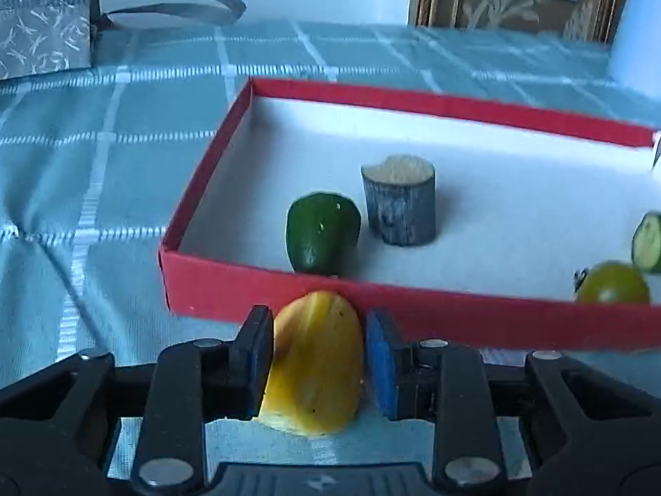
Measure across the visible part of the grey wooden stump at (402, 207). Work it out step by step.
True size ≈ 4.6 cm
Endpoints: (395, 155), (408, 246)
Apparent size = √((408 − 395)² + (246 − 155)²) = 92 px
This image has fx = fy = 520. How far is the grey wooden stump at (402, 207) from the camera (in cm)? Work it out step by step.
Distance from the camera = focal length × true size ÷ apparent size = 520 × 4.6 ÷ 92 = 26.0 cm
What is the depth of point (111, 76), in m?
0.413
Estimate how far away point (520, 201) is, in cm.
29.9
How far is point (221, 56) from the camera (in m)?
0.477
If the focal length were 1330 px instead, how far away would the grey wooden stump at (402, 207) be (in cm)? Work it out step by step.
Distance from the camera = focal length × true size ÷ apparent size = 1330 × 4.6 ÷ 92 = 66.5 cm
